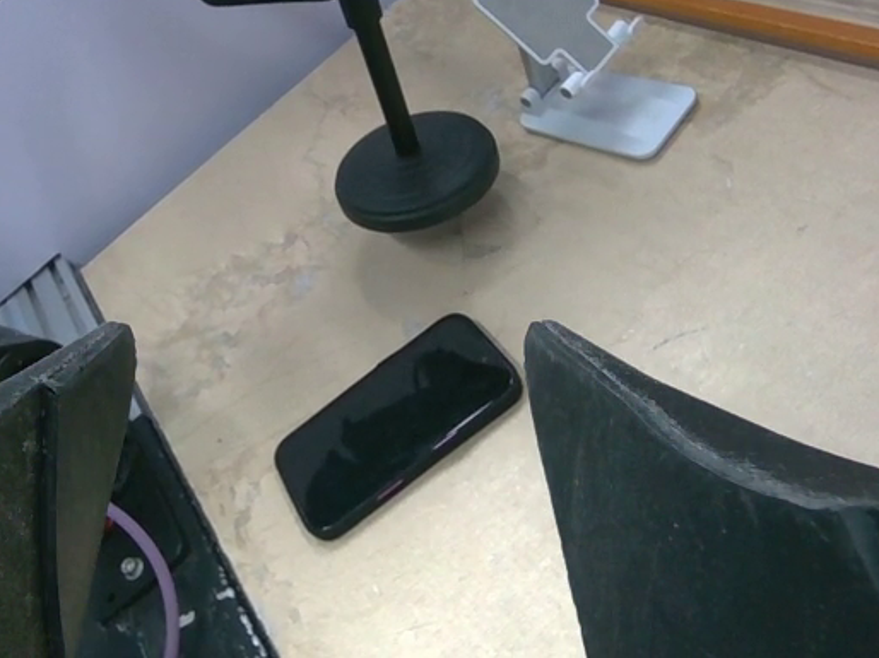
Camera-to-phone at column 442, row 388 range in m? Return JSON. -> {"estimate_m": 0.438}
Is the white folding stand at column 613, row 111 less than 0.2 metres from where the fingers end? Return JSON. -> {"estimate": false}
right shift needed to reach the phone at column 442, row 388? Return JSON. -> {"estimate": true}
